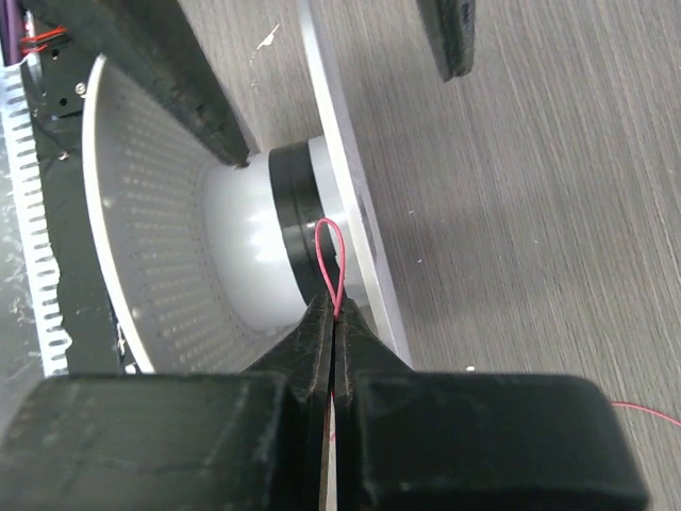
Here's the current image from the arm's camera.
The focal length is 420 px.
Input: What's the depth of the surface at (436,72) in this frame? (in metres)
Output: 0.292
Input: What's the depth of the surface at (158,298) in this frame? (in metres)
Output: 0.120
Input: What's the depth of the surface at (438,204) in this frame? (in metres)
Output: 0.288
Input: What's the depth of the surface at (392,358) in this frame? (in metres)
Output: 0.089
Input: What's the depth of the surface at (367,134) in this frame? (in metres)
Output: 0.297
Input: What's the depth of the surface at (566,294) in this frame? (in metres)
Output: 0.275
